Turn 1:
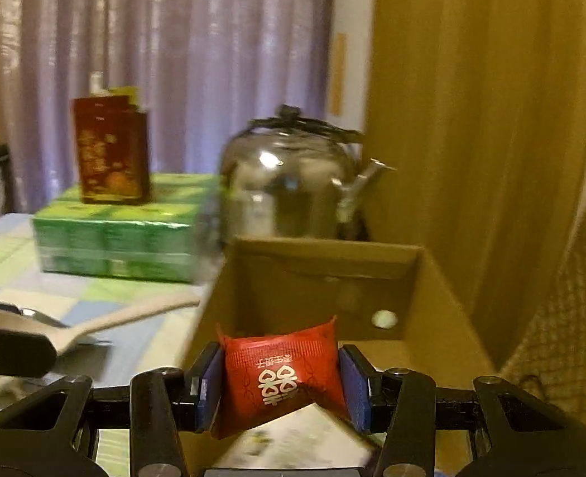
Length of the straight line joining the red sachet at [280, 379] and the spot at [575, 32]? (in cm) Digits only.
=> 87.4
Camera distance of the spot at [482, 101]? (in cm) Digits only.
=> 68.2
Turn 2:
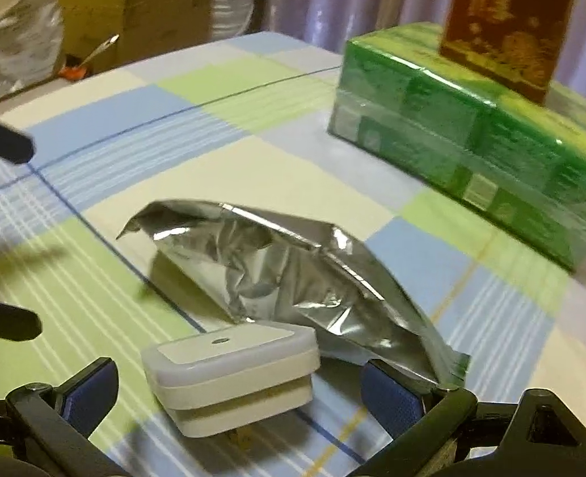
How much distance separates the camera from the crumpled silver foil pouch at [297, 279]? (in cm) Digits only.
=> 19.0
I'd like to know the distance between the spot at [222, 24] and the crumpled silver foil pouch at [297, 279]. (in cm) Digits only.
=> 134.8
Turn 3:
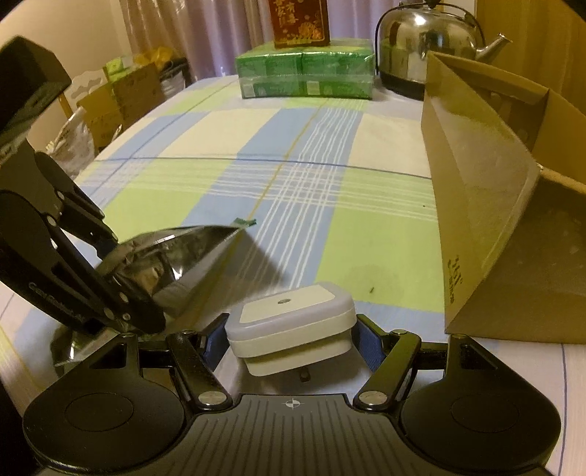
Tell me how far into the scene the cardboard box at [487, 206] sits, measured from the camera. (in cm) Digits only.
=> 11.5
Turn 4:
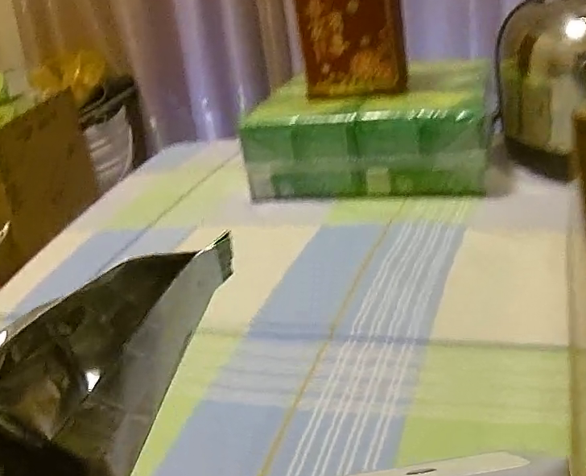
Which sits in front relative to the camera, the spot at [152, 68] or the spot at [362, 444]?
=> spot at [362, 444]
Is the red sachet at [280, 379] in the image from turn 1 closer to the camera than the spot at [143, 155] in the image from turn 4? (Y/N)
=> Y
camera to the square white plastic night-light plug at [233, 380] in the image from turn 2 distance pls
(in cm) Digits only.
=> 12.5
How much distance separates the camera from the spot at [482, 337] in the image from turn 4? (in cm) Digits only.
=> 40.4
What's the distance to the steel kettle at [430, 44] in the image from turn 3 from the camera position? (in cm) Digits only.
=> 35.8
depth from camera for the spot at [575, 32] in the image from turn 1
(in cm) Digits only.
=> 61.2
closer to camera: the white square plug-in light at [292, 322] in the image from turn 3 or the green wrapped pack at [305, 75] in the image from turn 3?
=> white square plug-in light
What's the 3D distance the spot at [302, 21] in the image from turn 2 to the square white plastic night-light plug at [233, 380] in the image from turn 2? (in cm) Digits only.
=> 152.3
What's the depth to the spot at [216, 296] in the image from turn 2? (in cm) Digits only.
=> 20.3
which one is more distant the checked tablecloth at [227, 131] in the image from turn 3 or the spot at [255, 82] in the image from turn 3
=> spot at [255, 82] in the image from turn 3
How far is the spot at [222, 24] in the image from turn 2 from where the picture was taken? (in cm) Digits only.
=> 129.4
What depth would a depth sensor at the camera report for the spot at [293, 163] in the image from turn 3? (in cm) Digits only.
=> 31.1
